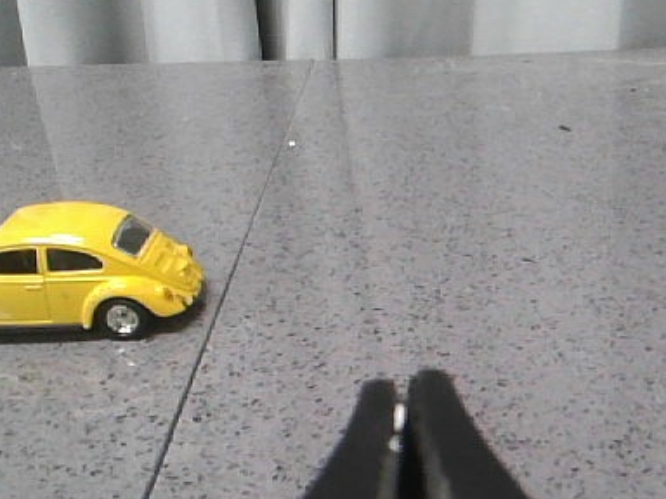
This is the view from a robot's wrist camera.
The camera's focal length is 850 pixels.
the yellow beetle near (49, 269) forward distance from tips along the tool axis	17.9 centimeters.
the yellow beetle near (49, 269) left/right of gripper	Left.
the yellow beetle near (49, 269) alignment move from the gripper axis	12.8 centimeters left; 5.7 centimeters down.
